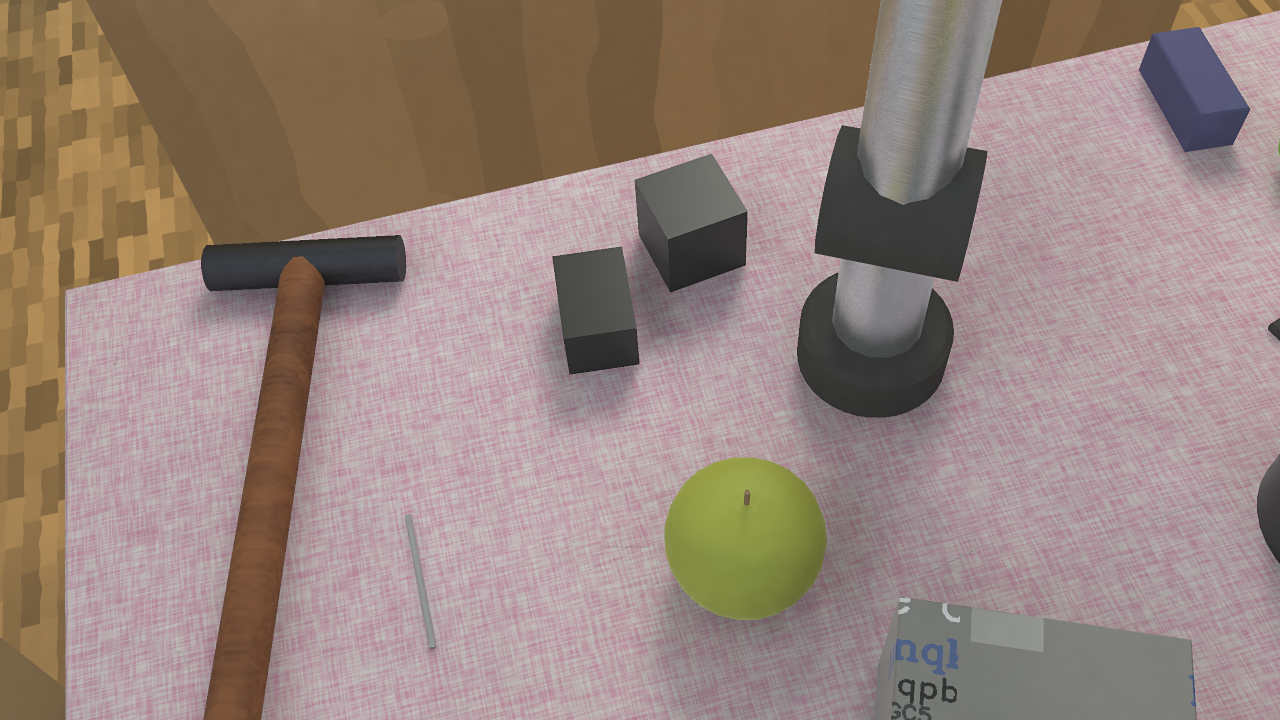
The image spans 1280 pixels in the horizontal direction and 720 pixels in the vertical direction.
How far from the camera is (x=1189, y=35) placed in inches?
29.36

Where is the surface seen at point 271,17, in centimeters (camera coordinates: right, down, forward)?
(-30.5, -28.4, 101.9)

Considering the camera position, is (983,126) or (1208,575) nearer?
(1208,575)

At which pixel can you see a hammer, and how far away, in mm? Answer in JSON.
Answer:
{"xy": [276, 438], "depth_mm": 624}

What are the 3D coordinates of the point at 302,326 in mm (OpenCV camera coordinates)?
(-182, -18, 665)

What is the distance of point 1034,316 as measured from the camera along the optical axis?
674mm

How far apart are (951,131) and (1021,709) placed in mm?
231

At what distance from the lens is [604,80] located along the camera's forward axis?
117.1 cm

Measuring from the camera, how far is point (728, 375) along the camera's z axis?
662 millimetres

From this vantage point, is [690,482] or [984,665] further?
[690,482]

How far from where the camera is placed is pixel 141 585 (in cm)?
60.9

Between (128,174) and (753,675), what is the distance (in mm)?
1313

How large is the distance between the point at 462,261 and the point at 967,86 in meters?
0.329

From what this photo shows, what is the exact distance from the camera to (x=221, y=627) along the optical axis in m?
0.571

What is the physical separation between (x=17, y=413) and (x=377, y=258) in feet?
2.990

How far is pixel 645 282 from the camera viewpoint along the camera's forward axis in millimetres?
700

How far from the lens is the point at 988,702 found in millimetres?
477

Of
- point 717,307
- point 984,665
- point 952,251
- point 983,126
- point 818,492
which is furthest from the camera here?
point 983,126
